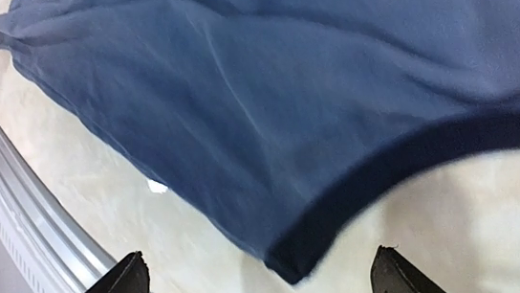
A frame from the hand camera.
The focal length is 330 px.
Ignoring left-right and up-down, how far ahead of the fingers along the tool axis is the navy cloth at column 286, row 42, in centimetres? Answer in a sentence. Along the tool axis, the navy cloth at column 286, row 42 sits beyond the tool tip by 8.7 centimetres.
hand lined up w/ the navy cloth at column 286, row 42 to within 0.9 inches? Nope.
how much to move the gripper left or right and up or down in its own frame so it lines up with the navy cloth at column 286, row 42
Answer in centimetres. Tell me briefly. The gripper should go 1.3 centimetres right and 4.9 centimetres up.
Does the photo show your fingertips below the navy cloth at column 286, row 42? Yep.
